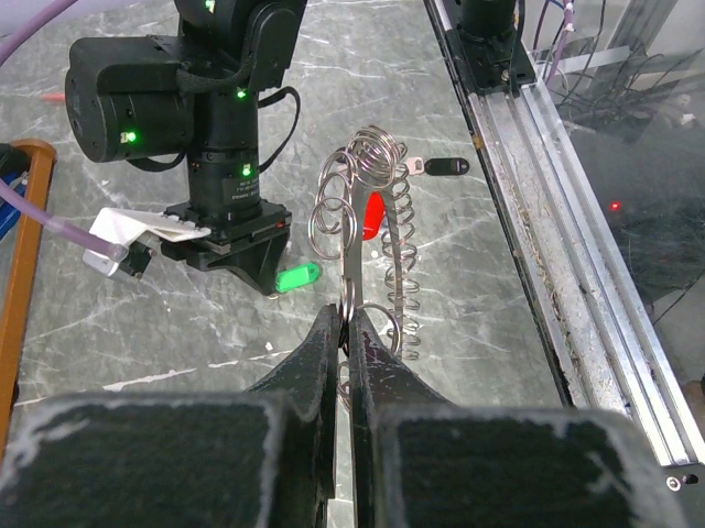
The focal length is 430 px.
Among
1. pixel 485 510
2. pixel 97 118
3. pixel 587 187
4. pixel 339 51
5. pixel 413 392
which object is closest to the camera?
pixel 485 510

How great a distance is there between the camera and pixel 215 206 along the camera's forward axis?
13.18 inches

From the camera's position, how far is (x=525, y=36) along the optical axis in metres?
0.544

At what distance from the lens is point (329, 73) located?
0.558 m

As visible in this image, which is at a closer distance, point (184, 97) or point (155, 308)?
point (184, 97)

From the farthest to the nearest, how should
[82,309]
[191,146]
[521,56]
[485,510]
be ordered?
1. [521,56]
2. [82,309]
3. [191,146]
4. [485,510]

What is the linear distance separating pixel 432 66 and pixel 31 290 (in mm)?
548

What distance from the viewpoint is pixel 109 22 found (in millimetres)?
668

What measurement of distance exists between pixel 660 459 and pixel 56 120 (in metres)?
0.797

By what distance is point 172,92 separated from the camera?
270 mm

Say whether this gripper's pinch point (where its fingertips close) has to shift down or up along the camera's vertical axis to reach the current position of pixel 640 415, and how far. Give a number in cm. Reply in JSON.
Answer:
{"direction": "down", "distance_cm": 10.6}

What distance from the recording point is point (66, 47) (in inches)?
25.90

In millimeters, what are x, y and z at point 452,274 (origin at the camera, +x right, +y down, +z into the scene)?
(100, 8, 431)

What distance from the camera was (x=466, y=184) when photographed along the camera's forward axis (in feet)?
1.532

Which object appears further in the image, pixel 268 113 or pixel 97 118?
pixel 268 113

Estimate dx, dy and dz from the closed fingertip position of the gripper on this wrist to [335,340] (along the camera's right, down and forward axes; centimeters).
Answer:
(-0.5, 0.1, -3.5)

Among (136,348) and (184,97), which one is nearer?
(184,97)

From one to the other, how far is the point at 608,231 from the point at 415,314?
209 millimetres

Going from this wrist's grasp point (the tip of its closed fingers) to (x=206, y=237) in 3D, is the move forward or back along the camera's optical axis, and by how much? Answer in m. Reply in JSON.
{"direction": "forward", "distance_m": 0.176}

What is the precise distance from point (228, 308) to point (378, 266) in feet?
0.531

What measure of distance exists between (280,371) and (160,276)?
432 mm

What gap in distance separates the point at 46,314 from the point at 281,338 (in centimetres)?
27.7

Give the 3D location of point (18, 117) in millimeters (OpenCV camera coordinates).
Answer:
(-478, -215, 612)

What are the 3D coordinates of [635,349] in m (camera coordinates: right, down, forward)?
(0.251, 0.073, 0.378)

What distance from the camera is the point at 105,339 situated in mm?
457

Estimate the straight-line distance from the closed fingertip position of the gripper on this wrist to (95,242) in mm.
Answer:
206

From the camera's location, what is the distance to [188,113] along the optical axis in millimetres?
285
